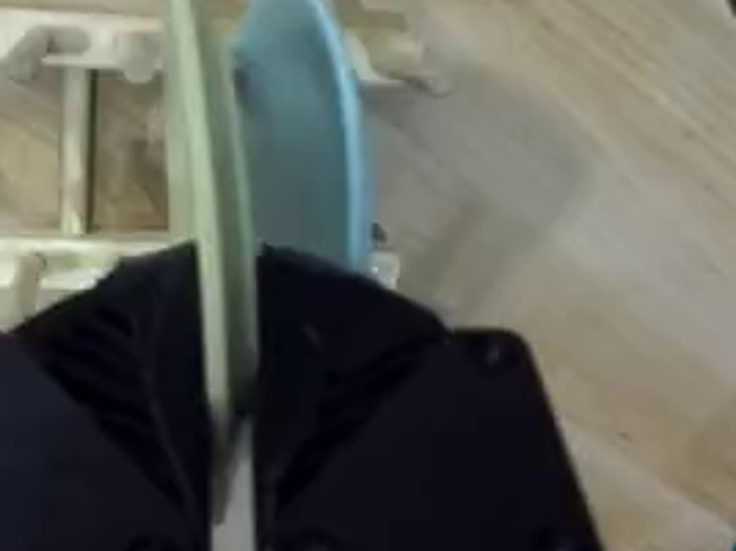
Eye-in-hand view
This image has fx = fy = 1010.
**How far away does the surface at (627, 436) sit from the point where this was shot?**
378 millimetres.

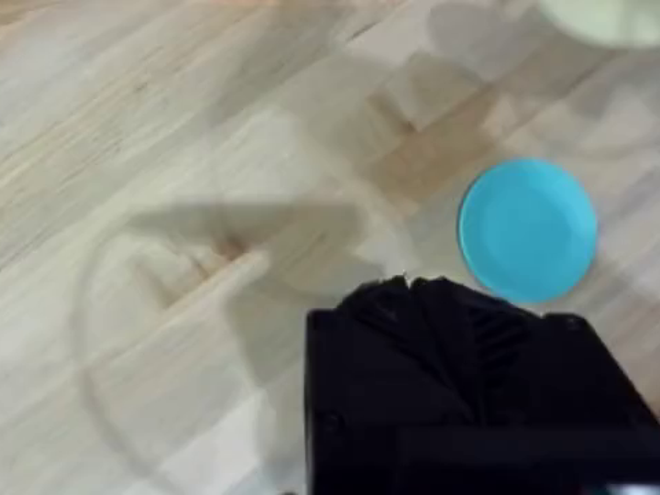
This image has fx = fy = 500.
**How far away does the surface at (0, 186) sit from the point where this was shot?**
344 millimetres.

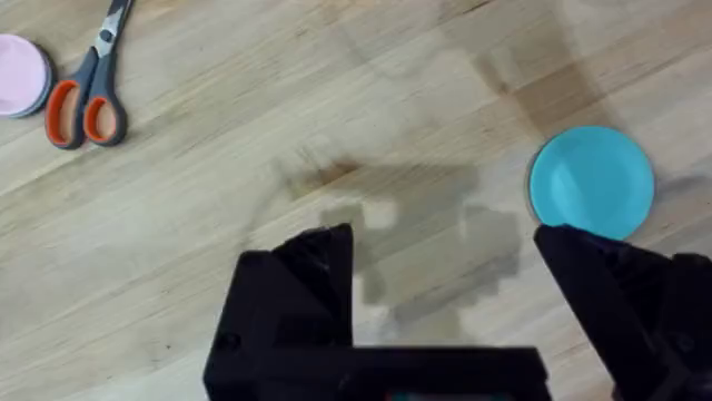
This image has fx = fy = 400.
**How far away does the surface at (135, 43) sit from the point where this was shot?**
412 millimetres.

